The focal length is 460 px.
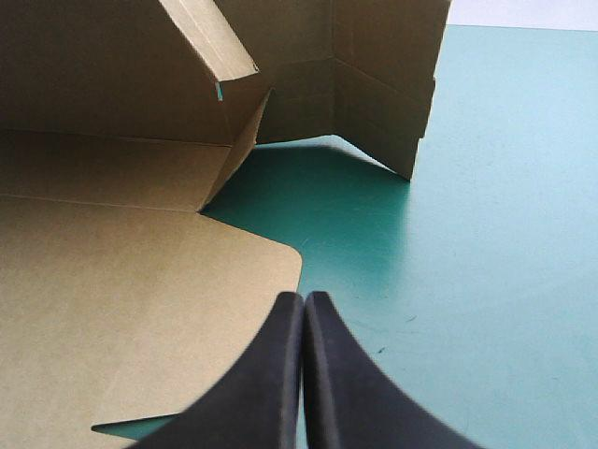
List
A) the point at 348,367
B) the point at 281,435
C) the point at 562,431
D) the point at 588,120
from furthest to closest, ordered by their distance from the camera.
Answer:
the point at 588,120 > the point at 562,431 > the point at 348,367 > the point at 281,435

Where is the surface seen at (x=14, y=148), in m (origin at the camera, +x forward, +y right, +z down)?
(0.447, -0.272, -0.052)

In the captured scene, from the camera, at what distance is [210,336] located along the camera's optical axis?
0.303 metres

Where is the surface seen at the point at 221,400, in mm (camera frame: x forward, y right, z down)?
(71, -12, 30)

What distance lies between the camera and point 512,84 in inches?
21.68

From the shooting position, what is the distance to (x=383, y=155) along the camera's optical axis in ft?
1.387

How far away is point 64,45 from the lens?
363 mm

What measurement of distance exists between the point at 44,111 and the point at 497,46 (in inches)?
22.04

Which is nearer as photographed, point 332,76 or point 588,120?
point 332,76

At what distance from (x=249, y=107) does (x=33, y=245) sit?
20.9 centimetres

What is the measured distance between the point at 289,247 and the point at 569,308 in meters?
0.199

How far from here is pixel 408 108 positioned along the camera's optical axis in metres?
0.356

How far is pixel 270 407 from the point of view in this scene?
2.74 inches

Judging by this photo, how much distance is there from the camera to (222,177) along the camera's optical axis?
402 mm

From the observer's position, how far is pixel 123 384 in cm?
28.0

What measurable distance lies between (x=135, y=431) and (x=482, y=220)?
0.292 m

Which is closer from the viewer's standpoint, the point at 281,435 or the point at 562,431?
the point at 281,435

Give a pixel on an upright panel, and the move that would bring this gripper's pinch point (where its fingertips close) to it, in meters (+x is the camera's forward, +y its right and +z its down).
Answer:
[382, 85], offset (0.239, 0.065, -0.124)
